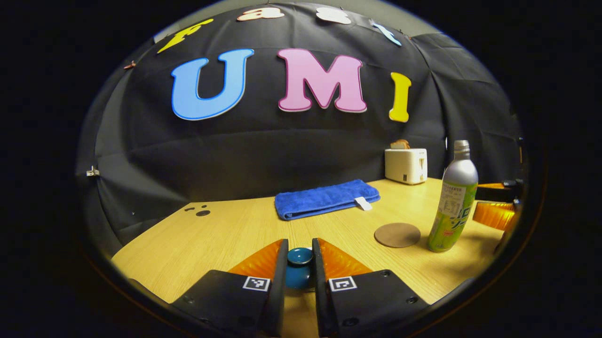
the point at (192, 226) distance from viewpoint: 12.0 inches
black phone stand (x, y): No black phone stand in view
deeper object, the point at (230, 219) vs the point at (324, 284): The point at (230, 219)
